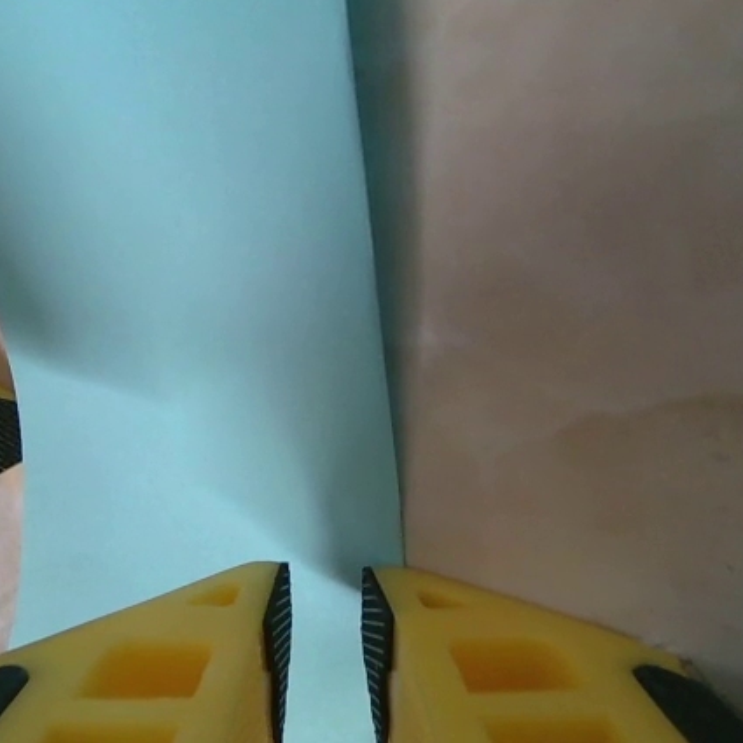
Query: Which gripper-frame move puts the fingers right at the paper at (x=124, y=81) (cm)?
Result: It's 2.9 centimeters left, 6.3 centimeters up and 3.2 centimeters forward.
